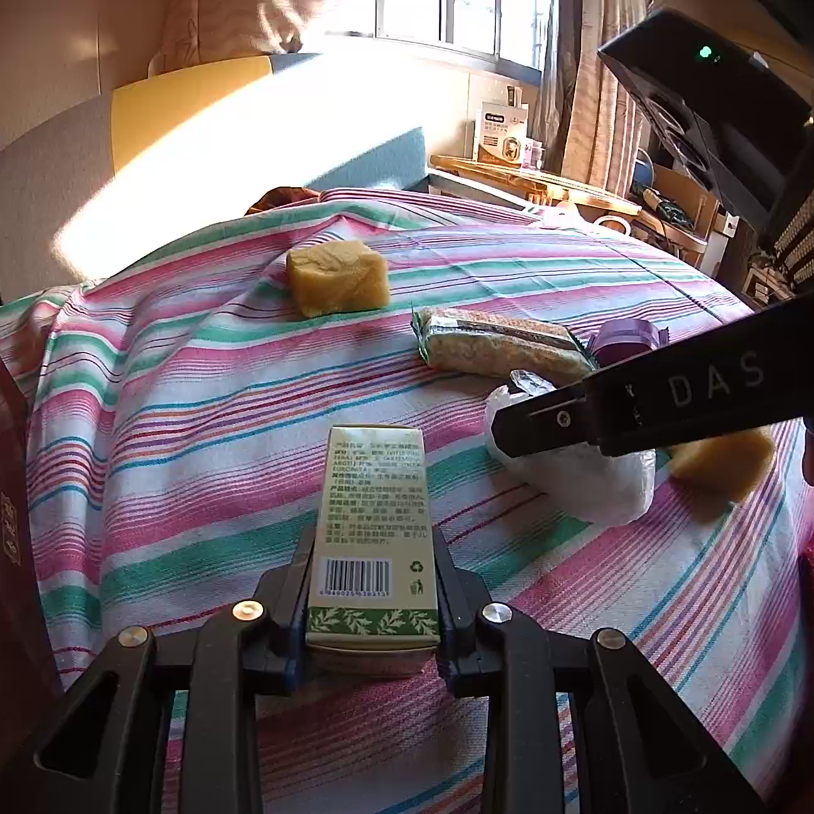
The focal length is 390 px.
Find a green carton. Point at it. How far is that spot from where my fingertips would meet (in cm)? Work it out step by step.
Where the fingertips would meet: at (368, 538), depth: about 13.1 cm
Green carton: at (376, 533), depth: about 9.6 cm
Ahead = object depth - fingertip depth = 9.6 - 13.1 = -3.5 cm
Right of the fingertips: about 0.2 cm
Down from the fingertips: about -1.1 cm
Total distance = sqrt(ahead^2 + right^2 + down^2) = sqrt((-3.5)^2 + 0.2^2 + (-1.1)^2) = 3.7 cm
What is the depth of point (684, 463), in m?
0.140
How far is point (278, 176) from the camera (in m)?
0.705
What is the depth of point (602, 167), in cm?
102.6
